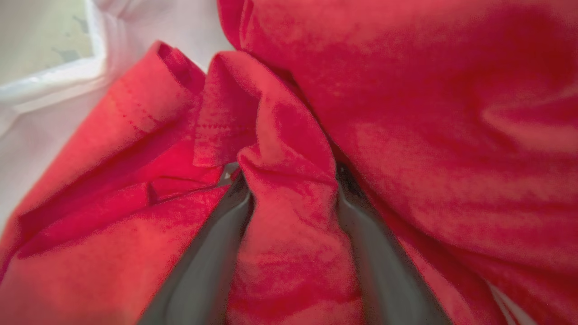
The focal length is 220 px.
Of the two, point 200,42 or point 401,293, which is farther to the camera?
point 200,42

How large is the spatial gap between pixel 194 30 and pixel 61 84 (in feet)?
0.18

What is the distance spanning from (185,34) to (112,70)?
3.6 centimetres

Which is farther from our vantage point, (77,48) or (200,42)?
(200,42)

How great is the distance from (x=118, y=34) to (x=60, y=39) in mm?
17

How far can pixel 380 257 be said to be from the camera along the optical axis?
65 millimetres

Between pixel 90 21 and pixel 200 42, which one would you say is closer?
pixel 90 21

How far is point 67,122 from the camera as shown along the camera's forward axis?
7.5 centimetres

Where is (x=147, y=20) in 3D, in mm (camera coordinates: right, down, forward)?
(-55, -51, 81)

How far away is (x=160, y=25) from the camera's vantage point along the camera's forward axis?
86 millimetres

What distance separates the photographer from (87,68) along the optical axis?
0.07 metres

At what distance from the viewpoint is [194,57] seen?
0.11 m

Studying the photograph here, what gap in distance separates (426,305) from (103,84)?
121mm

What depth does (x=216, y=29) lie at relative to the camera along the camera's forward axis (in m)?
0.10

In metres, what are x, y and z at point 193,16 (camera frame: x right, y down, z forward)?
(-0.043, -0.061, 0.094)

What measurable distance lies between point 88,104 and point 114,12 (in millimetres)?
34

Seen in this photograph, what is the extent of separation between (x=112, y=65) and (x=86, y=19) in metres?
0.01

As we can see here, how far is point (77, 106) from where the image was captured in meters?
0.07

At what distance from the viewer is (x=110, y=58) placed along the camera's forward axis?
0.07m

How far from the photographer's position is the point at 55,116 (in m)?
0.07

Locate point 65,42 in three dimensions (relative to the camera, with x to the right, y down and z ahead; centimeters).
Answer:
(-7.1, -3.5, 6.5)
